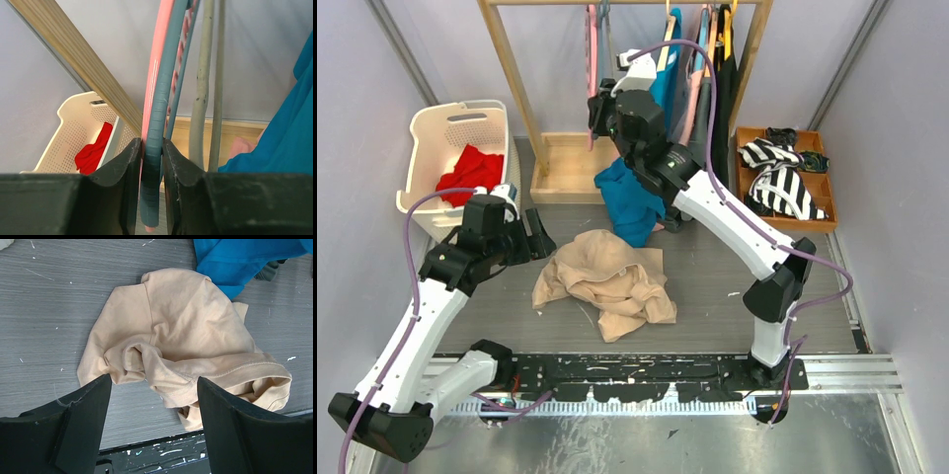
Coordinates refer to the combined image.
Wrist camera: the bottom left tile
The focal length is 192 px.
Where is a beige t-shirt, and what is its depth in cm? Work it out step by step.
Pixel: (186, 327)
Endpoints: (101, 313), (288, 391)
Apparent size = √((288 − 101)² + (391 − 313)²) = 203 px
Actual size ≈ 30.9 cm
Distance = focal length × actual size / apparent size = 192 × 30.9 / 203 = 29.2 cm
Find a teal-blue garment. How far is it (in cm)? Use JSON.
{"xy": [244, 259], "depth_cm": 32.7}
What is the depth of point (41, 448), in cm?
6.1
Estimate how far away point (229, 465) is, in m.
0.09
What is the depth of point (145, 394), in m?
0.36
